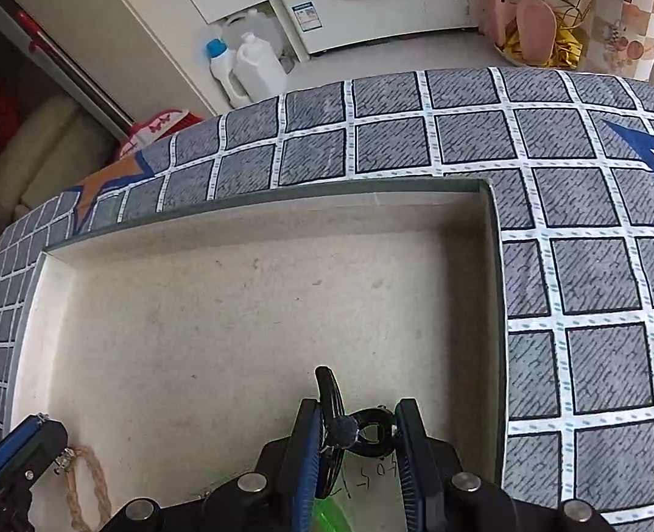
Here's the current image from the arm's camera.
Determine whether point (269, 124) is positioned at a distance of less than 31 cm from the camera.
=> Yep
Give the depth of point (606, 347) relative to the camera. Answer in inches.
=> 4 in
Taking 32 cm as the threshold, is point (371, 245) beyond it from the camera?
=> Nope
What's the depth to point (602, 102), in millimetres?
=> 155 mm
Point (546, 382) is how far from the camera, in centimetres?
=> 12 cm
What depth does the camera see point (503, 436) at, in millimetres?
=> 88 mm
